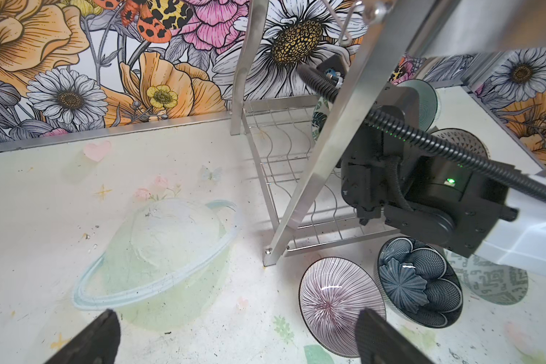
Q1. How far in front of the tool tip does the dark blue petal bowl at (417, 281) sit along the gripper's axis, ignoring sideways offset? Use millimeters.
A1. About 208 mm

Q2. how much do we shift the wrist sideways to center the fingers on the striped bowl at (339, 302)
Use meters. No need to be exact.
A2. Right by 0.15 m

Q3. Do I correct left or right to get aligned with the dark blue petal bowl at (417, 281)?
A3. Right

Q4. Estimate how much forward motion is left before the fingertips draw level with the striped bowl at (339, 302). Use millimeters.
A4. About 185 mm

